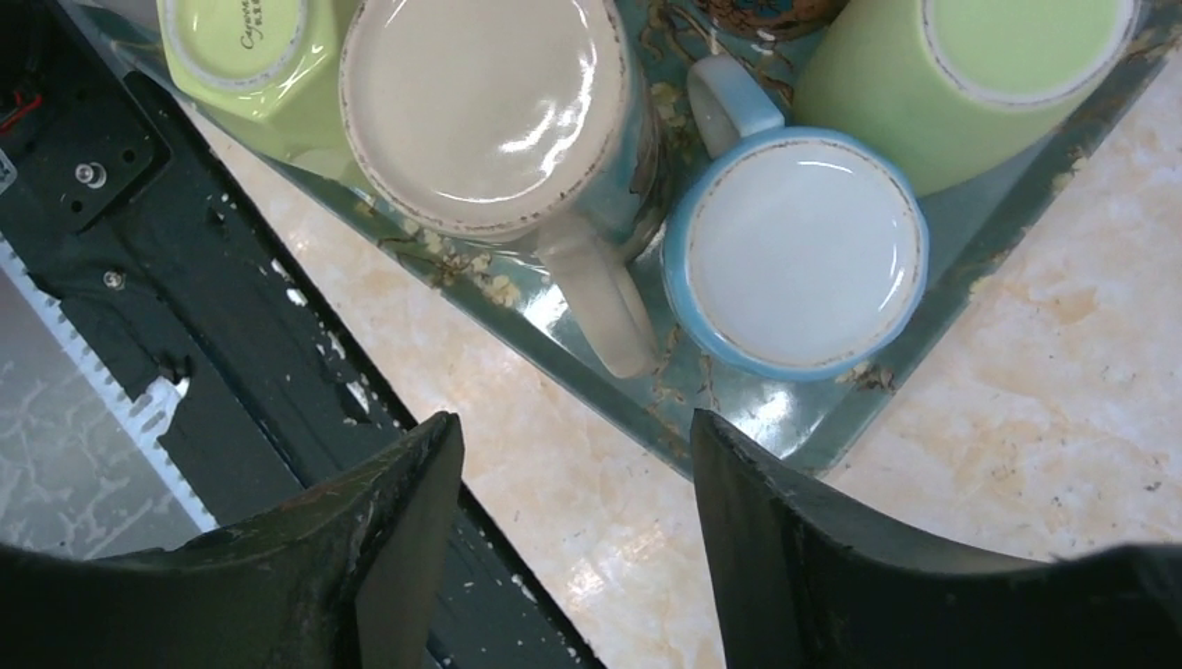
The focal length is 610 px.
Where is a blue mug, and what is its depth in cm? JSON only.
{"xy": [793, 254], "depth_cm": 18.6}
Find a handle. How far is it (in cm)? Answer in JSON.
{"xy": [588, 272], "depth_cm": 19.1}
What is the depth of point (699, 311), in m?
0.193
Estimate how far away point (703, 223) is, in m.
0.189
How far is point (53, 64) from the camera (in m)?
0.307
